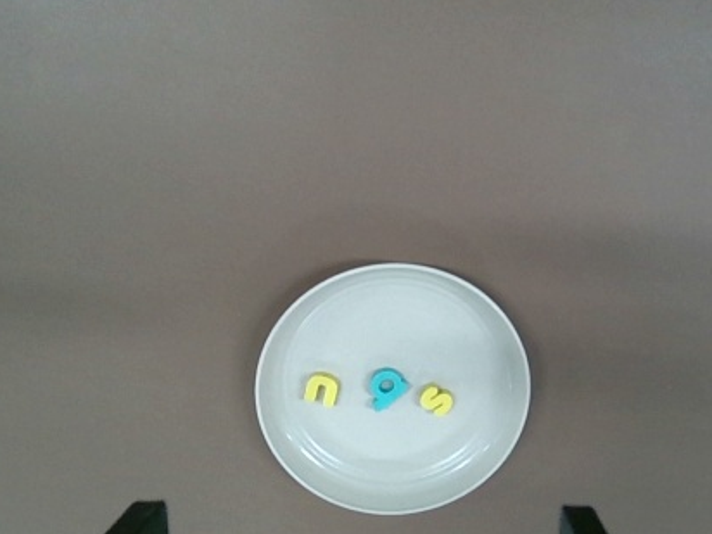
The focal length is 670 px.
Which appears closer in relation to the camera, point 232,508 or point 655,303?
point 655,303

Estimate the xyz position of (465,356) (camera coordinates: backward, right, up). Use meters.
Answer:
(-0.489, 0.082, -0.066)

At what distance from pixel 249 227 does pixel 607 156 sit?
254mm

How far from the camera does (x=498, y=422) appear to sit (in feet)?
1.615

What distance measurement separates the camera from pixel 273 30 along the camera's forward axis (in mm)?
443

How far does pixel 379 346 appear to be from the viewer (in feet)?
1.610

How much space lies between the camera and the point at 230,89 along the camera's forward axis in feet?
1.486

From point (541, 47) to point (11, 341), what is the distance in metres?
0.429

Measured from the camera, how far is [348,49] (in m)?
0.444

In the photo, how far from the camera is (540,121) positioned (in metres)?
0.449

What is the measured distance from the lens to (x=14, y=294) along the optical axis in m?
0.496

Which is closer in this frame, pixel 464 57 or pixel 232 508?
pixel 464 57

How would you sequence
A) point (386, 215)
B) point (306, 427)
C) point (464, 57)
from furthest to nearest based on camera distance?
point (306, 427) → point (386, 215) → point (464, 57)

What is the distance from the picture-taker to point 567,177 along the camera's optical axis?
45.8 cm

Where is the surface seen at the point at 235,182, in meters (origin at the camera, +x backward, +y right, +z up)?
(-0.469, -0.081, 0.058)

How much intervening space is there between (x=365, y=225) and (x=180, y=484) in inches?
9.92

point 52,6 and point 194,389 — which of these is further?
point 194,389

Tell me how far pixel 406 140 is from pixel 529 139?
0.277 feet

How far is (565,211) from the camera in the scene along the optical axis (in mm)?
464

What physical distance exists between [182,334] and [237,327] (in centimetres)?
4.1

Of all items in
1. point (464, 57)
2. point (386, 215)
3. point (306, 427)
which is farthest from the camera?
point (306, 427)

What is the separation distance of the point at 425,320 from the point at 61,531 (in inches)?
13.26

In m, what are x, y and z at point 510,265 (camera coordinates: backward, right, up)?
(-0.475, 0.112, 0.001)
